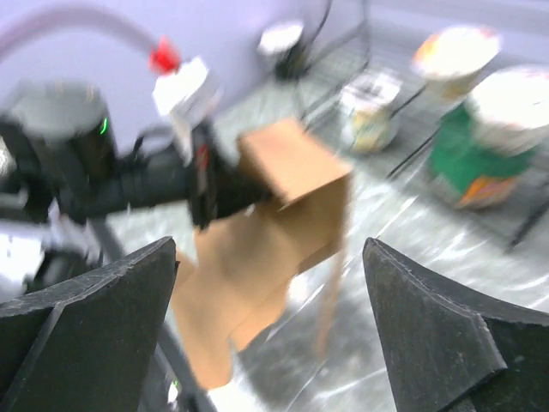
[INFO] fingertip-to-paper box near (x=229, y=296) lateral offset (m; count right as positive): -0.052
[INFO] the paper box depth from viewpoint (m): 0.373
